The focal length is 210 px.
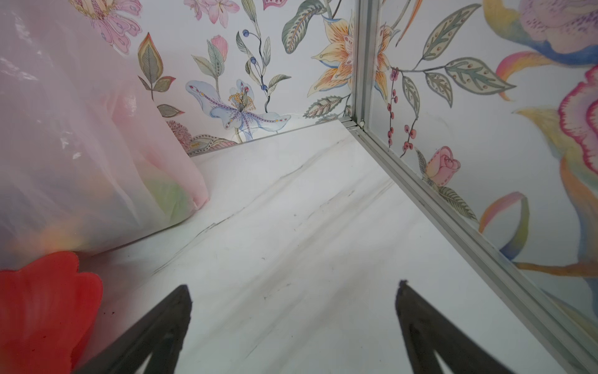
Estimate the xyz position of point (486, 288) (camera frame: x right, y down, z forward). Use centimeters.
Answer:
(19.0, 10.1, 20.2)

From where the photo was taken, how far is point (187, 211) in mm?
322

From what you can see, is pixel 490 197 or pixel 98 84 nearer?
pixel 98 84

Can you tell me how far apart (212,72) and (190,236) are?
0.327 meters

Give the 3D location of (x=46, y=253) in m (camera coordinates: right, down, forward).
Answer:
(-0.295, 0.086, 0.251)

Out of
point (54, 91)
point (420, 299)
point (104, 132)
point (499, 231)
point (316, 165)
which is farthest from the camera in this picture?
point (316, 165)

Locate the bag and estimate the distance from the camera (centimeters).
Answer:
(64, 145), 21.0 centimeters

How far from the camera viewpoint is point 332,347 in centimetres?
18.8

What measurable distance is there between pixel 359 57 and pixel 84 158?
0.494 meters

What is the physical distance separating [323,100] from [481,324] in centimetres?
46.6

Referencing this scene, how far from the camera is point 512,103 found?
0.729ft

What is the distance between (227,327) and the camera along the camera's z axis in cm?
21.3

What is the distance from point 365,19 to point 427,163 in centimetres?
29.1

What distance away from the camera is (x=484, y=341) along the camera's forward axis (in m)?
0.175

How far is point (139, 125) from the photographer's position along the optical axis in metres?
0.276

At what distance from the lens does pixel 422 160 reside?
1.232 ft

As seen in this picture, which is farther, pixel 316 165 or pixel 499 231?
pixel 316 165

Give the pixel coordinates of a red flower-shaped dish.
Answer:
(42, 307)

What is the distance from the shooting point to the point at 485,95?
0.247 meters
